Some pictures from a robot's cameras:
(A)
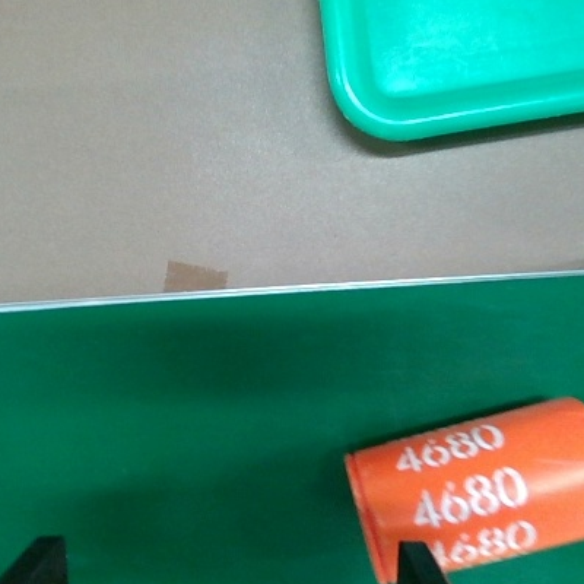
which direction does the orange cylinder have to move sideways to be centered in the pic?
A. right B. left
B. left
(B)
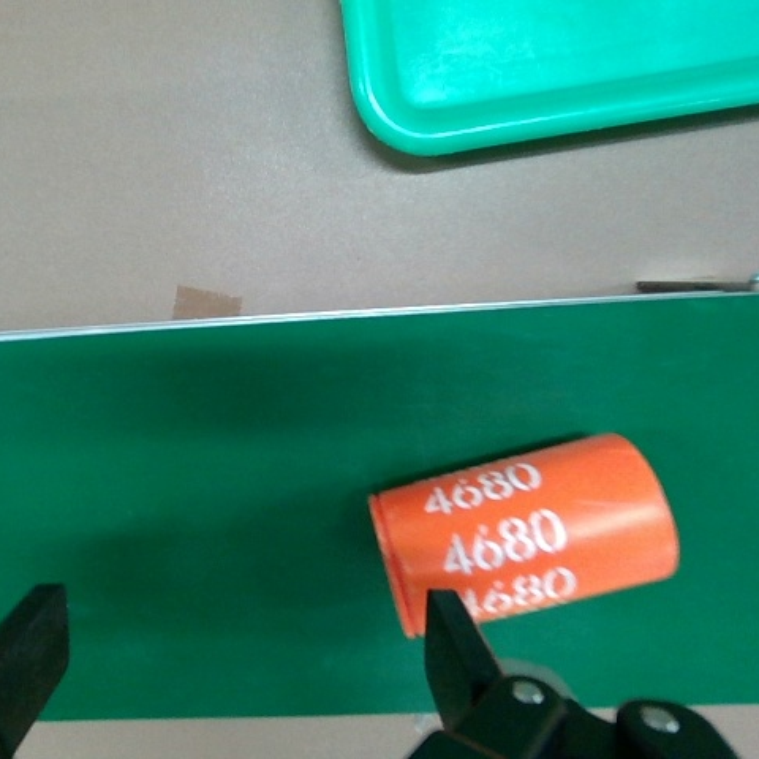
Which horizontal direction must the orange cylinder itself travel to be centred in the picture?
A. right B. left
B. left
